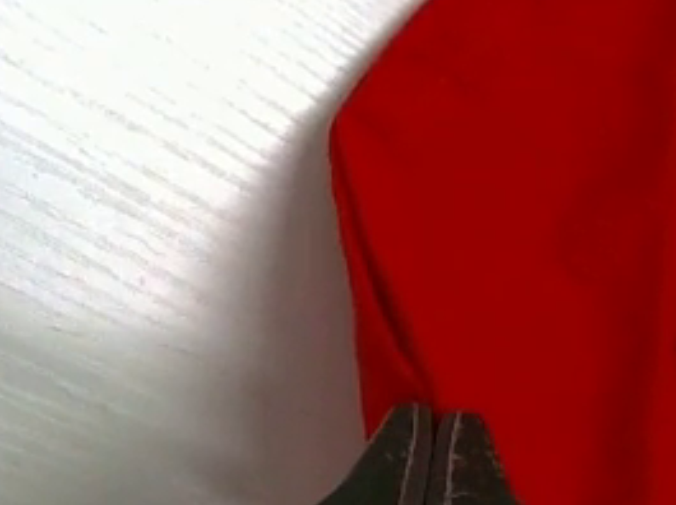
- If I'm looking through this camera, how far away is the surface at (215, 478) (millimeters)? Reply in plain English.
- In camera coordinates, the surface at (215, 478) has a depth of 194 millimeters.
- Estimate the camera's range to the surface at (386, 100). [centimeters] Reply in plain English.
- The distance between the lens and the surface at (386, 100) is 20.5 centimeters.
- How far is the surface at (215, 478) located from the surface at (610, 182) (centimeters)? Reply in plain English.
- The distance of the surface at (215, 478) from the surface at (610, 182) is about 10.8 centimeters.
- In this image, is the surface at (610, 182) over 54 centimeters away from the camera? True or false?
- false
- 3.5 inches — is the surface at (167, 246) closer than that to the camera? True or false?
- false
